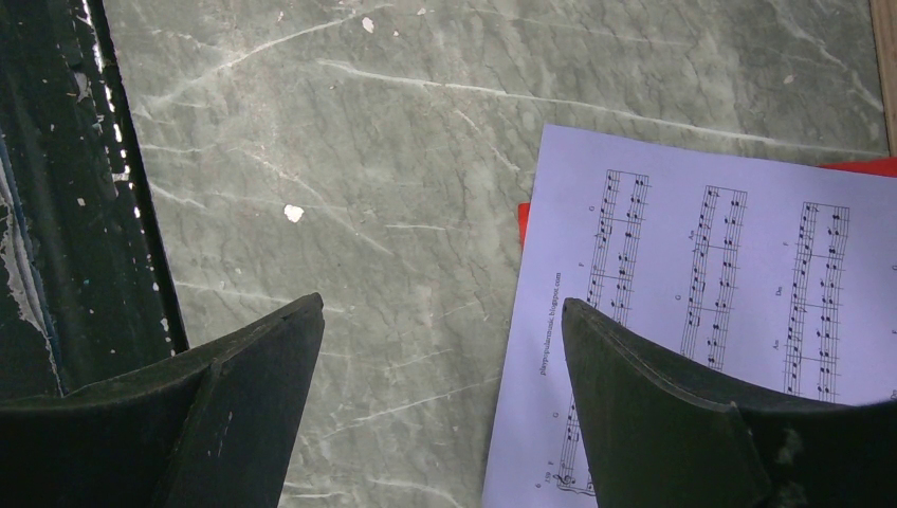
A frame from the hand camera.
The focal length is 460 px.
Along the gripper's pointing direction, the page lies ahead of the fingertips by 7.3 centimetres.
The side of the gripper that the page is on is the right.
